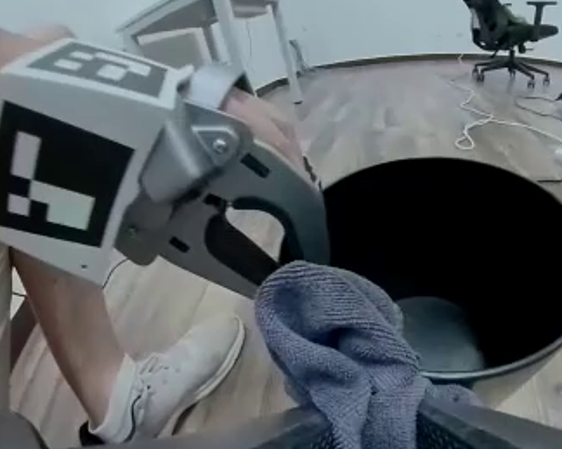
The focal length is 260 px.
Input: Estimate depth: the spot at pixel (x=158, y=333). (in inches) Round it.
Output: 21 inches
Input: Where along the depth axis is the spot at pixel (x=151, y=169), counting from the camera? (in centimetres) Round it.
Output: 11 centimetres
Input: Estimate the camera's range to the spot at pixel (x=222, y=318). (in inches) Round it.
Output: 18 inches
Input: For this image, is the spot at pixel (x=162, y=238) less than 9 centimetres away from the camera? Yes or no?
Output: no
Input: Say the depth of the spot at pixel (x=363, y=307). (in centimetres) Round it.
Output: 9 centimetres
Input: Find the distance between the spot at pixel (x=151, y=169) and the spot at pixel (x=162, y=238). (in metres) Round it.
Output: 0.06 metres
